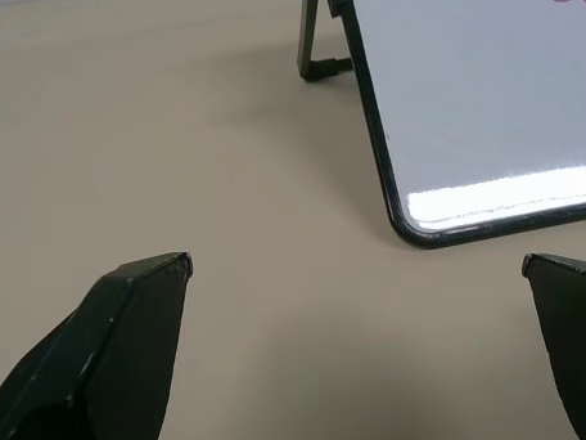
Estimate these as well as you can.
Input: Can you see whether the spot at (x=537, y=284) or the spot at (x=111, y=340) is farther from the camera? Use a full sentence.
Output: Given the spot at (x=537, y=284) and the spot at (x=111, y=340), the farther one from the lens is the spot at (x=537, y=284).
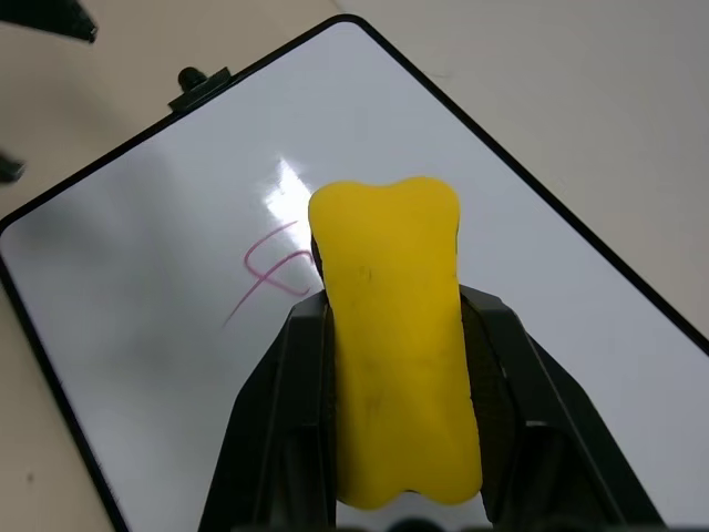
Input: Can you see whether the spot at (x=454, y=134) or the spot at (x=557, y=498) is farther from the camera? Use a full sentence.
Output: Given the spot at (x=454, y=134) and the spot at (x=557, y=498), the farther one from the lens is the spot at (x=454, y=134).
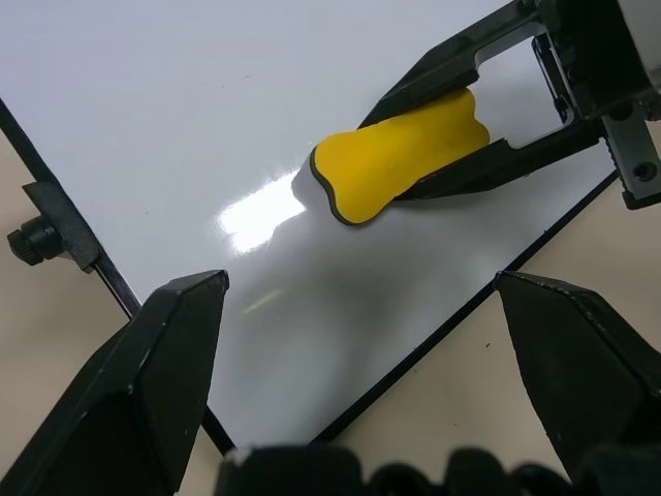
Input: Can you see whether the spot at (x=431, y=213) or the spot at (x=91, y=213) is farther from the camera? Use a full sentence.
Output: Given the spot at (x=431, y=213) and the spot at (x=91, y=213), the farther one from the lens is the spot at (x=431, y=213).
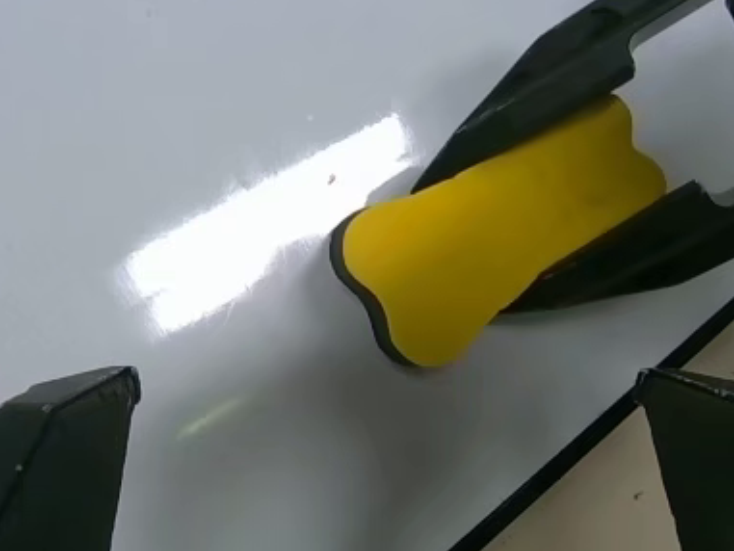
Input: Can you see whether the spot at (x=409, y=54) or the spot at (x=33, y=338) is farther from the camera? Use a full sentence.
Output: Given the spot at (x=409, y=54) and the spot at (x=33, y=338), the farther one from the lens is the spot at (x=409, y=54).
